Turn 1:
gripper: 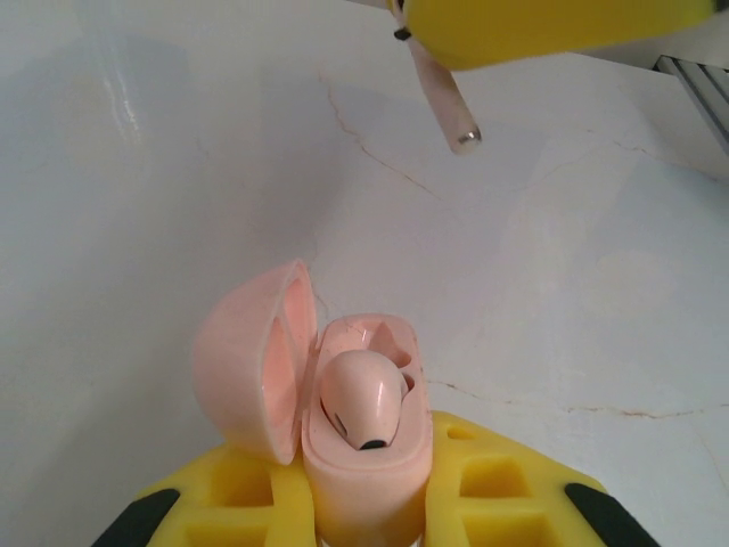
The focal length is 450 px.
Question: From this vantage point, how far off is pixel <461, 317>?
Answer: The camera is 0.201m from pixel <461, 317>.

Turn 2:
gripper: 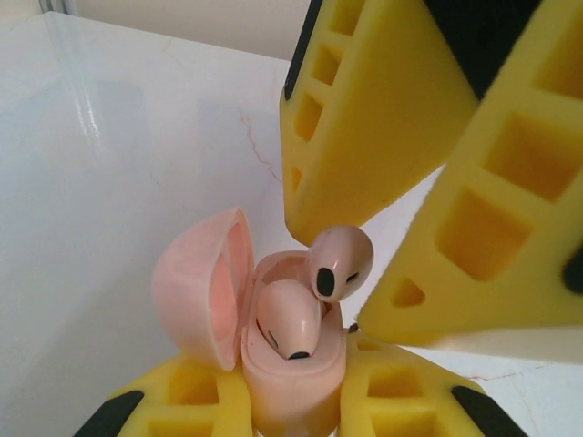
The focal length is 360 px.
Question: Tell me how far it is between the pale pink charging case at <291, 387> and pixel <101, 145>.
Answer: That's roughly 0.318m.

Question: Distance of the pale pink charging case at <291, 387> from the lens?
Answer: Somewhere near 0.060m.

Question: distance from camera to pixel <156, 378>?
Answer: Roughly 0.066m.

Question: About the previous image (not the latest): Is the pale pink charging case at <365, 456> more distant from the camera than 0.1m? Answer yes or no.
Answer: no

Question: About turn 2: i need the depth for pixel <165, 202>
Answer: I'd estimate 0.270m.

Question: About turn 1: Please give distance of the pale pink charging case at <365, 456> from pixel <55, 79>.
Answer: It's about 0.351m.

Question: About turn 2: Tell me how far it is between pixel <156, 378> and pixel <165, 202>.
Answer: I'd say 0.220m.

